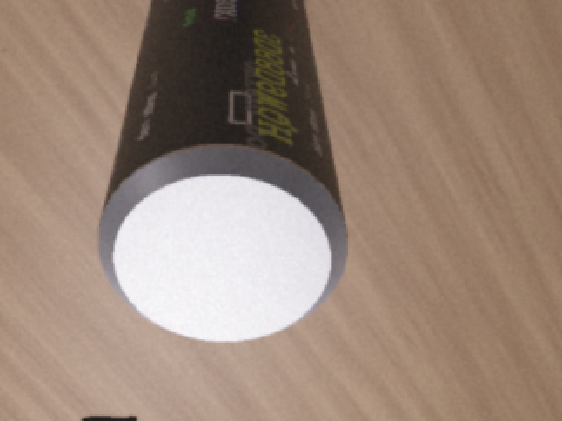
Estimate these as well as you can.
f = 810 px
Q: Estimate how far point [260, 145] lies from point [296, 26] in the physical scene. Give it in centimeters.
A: 7.5
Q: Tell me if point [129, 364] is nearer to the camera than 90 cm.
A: Yes.
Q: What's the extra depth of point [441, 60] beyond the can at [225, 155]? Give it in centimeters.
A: 13.6
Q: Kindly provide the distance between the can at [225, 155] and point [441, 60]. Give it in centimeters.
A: 15.8
